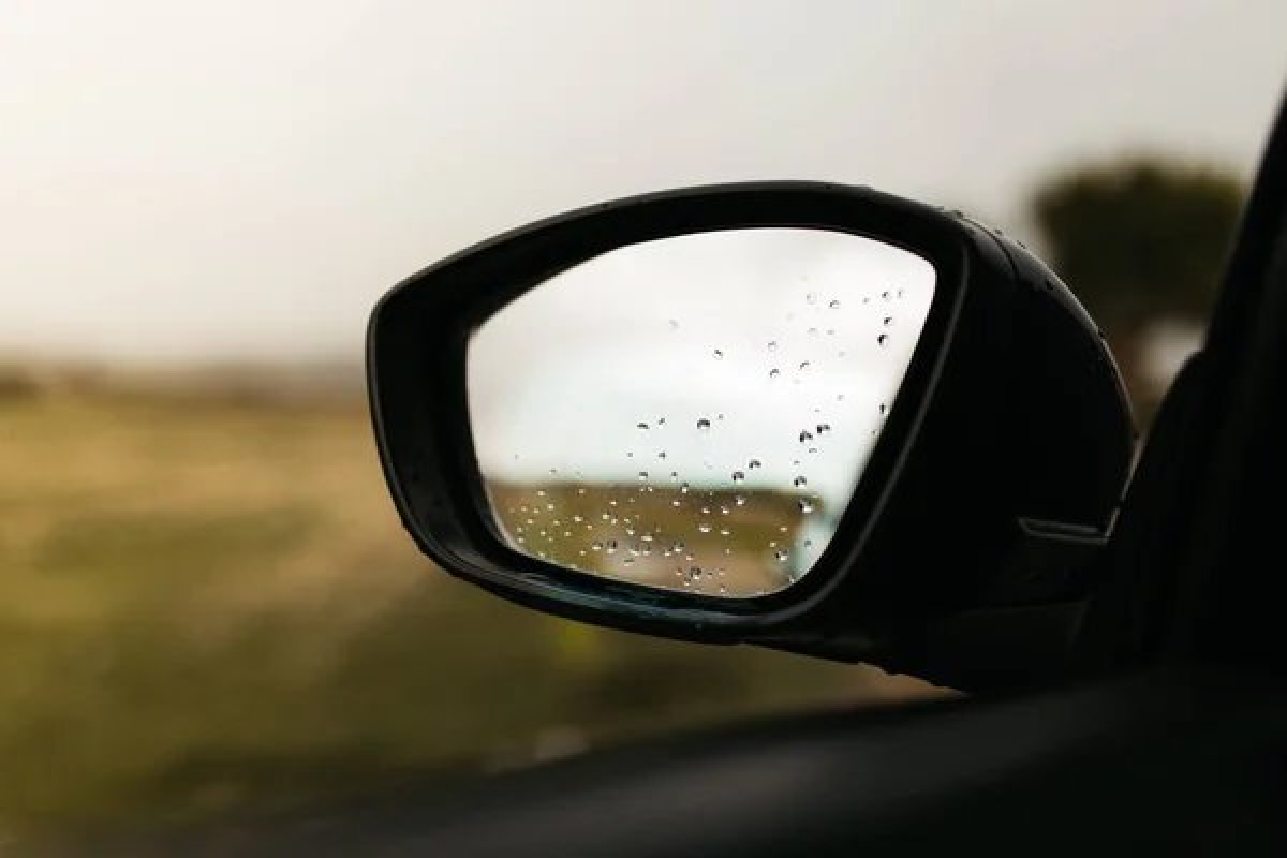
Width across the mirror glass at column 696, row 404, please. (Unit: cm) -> Looks like 16.7 centimetres.
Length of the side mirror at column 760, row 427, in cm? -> Looks like 25.4 centimetres.
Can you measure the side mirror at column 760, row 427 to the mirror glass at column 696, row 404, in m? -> Around 0.034 metres.
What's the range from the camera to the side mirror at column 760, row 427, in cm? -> Roughly 76.0 centimetres from the viewpoint.
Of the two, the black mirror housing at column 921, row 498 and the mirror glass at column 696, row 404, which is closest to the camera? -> The nearer one is the black mirror housing.
